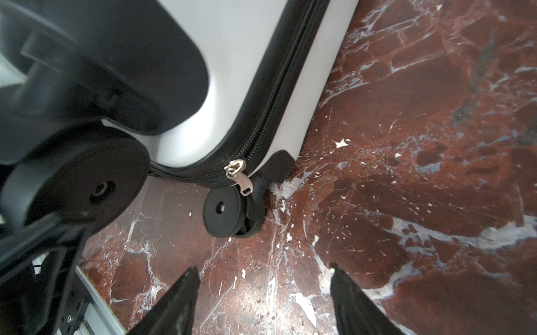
Tell me the sideways offset of the silver zipper slider @ (235, 166) relative to the end effector. In inches, please. Answer: 0.6 inches to the left
up or down, gripper frame, gripper line to the silver zipper slider @ (235, 166), how far
In inches, please. Answer: 1.1 inches up
Would a 1 inch advance of the TCP along its approach vector fall short of the silver zipper slider @ (235, 166)? Answer: yep
